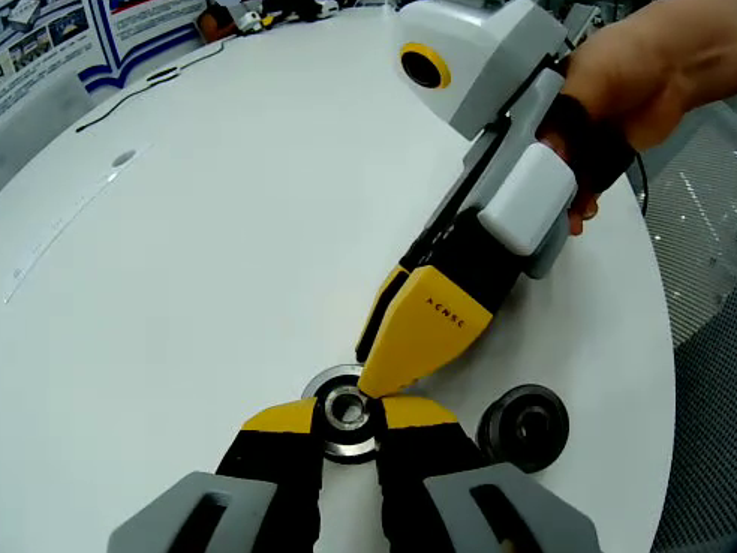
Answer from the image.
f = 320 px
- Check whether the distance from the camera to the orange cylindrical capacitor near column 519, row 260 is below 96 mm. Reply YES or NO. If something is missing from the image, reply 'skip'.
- skip
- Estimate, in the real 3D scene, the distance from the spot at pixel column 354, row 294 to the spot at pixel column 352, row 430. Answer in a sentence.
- It comes to 82 mm.
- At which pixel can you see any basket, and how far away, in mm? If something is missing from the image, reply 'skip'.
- skip
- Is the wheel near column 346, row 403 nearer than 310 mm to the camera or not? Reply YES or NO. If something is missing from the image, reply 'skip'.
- YES
